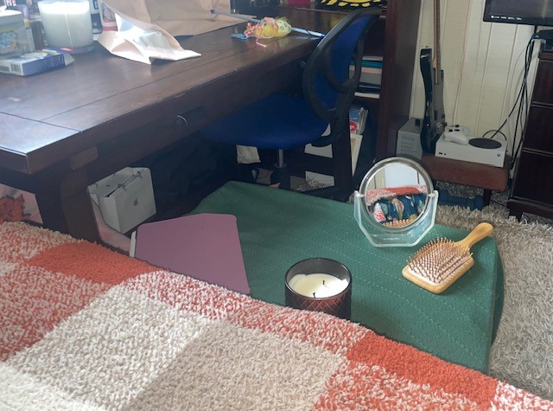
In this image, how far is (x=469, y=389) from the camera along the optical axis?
1.66 ft

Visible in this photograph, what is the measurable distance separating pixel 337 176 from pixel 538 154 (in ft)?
2.41

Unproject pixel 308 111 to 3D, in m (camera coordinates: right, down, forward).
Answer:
(0.11, -0.33, 1.91)

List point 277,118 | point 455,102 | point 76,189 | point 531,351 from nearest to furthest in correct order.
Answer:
point 76,189
point 531,351
point 277,118
point 455,102

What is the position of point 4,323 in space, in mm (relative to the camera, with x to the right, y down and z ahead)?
(-291, 126, 579)

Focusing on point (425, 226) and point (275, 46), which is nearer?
point (425, 226)

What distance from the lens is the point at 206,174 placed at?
231cm

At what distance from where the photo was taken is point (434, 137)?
2289 mm

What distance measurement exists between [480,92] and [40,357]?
226cm

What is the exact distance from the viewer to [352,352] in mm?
546

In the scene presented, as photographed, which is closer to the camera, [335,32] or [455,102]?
[335,32]

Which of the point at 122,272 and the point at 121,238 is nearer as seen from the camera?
the point at 122,272

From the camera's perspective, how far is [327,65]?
160 centimetres

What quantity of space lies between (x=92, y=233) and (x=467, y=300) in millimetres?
734

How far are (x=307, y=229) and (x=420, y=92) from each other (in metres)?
1.45

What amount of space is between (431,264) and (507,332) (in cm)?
62

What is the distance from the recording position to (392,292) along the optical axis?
108cm

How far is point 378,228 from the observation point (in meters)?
1.25

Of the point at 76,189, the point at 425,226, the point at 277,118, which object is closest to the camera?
the point at 76,189

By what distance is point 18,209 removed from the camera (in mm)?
1073

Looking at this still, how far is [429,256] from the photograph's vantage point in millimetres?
1129

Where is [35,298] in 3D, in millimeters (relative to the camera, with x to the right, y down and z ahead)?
(-275, 106, 618)

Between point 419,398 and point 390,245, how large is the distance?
0.74 meters
